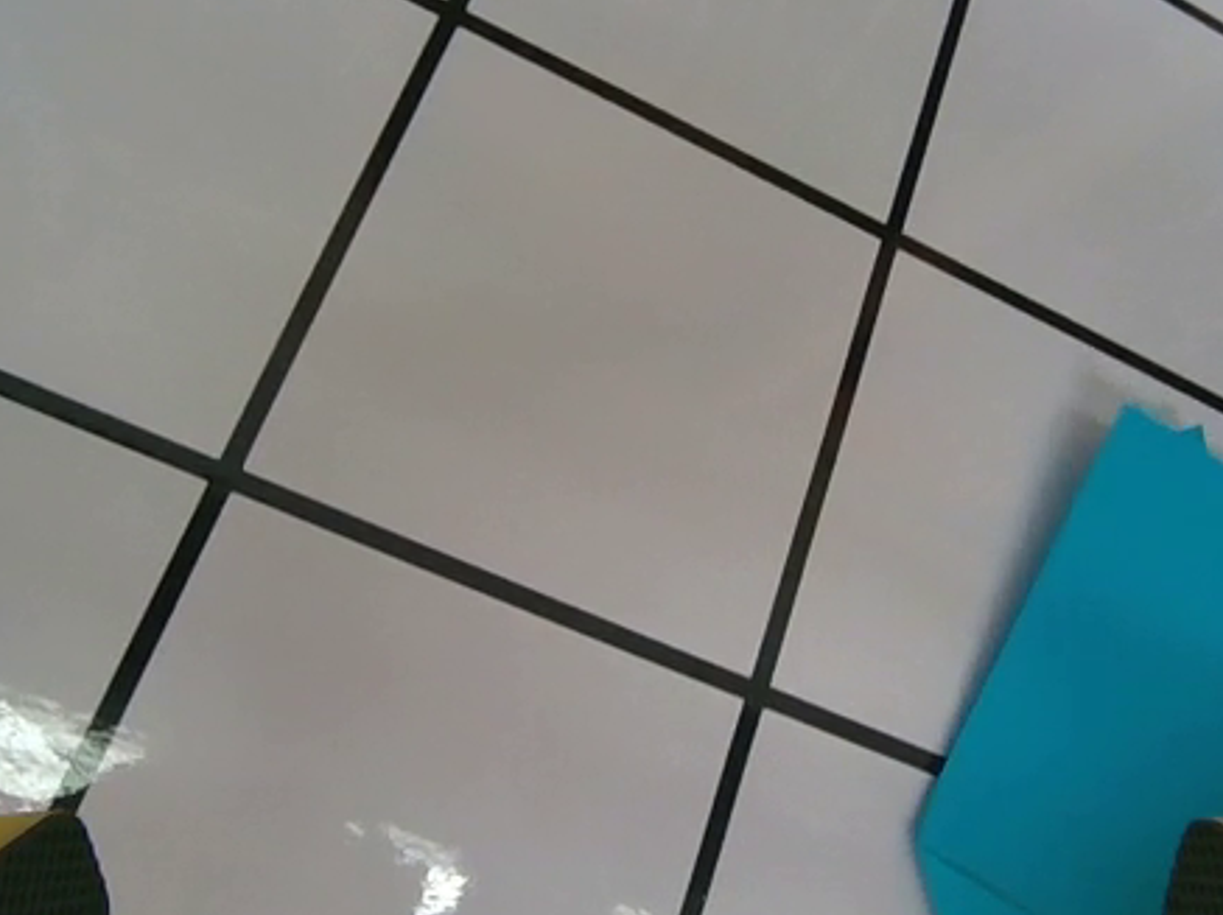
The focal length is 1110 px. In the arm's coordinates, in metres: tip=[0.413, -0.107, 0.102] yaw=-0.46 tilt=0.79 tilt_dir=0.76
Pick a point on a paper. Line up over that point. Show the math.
Paper: pixel (1196, 712)
Going straight down, the gripper lands at: (443, 820)
Gap right in the image ~ 0.153 m
Gap up in the image ~ 0.019 m
Image right, in the arm's axes = (cos(yaw), sin(yaw)) = (cos(-0.46), sin(-0.46)) = (0.896, -0.444)
Image up, in the arm's axes = (-sin(yaw), cos(yaw)) = (0.444, 0.896)
Move = gap right * image right + gap up * image up = 0.153 * (0.896, -0.444) + 0.019 * (0.444, 0.896) = (0.146, -0.051) m
New position = tip + move = (0.413, -0.107) + (0.146, -0.051) = (0.559, -0.158) m
Length of the move = sqrt(0.146**2 + (-0.051)**2) = 0.155 m
Lined up before moving (within 0.02 m)? 0.155 >= 0.02, so no
